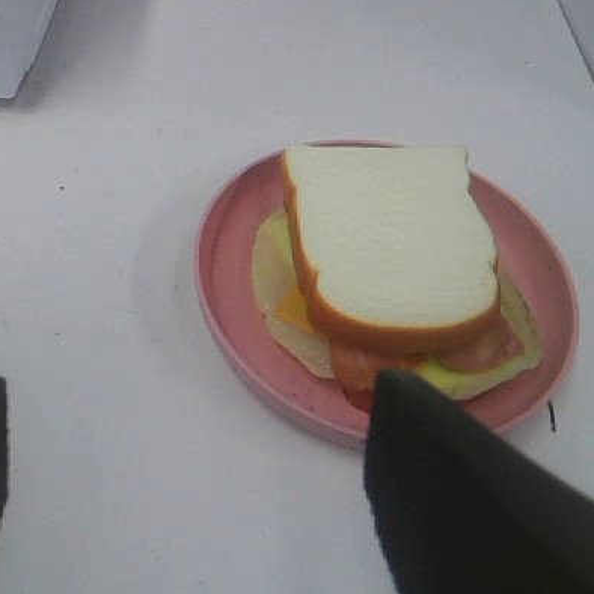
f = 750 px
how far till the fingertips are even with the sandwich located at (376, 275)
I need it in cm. Looks like 24.9 cm.
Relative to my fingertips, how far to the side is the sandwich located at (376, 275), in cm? Maybe 10.2 cm right.
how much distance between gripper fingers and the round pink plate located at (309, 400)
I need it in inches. 11.2 in in a straight line.
